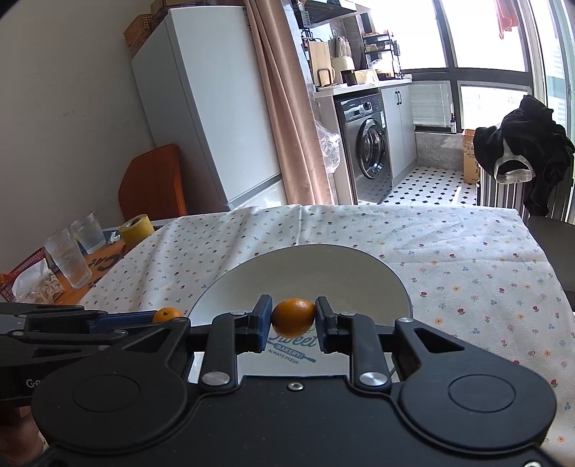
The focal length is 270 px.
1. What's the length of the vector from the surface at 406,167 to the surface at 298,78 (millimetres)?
Approximately 1563 mm.
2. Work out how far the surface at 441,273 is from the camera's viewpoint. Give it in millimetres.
Approximately 258 mm.
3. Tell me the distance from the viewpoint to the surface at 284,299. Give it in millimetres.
Approximately 278 mm.
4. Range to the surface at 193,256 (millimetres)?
Approximately 417 mm.
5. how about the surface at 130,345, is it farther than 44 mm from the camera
Yes.
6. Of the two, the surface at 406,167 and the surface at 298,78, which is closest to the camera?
The surface at 298,78.
